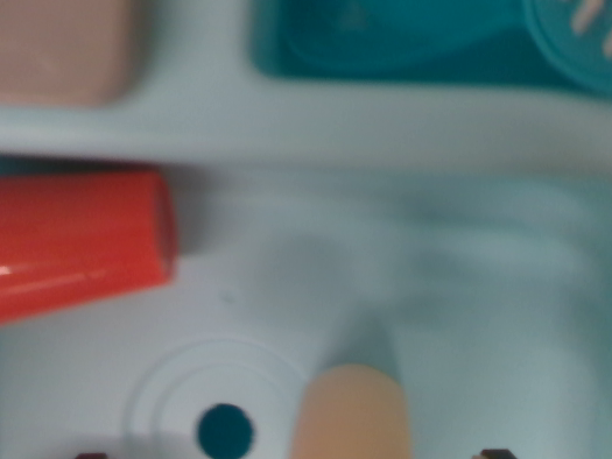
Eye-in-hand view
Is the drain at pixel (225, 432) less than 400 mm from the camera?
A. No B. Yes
B
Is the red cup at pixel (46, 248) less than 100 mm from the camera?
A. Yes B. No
B
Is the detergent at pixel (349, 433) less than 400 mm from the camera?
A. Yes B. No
A
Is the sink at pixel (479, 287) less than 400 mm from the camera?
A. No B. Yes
B
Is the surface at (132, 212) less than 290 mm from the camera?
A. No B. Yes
B
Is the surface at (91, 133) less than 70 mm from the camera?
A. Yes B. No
B
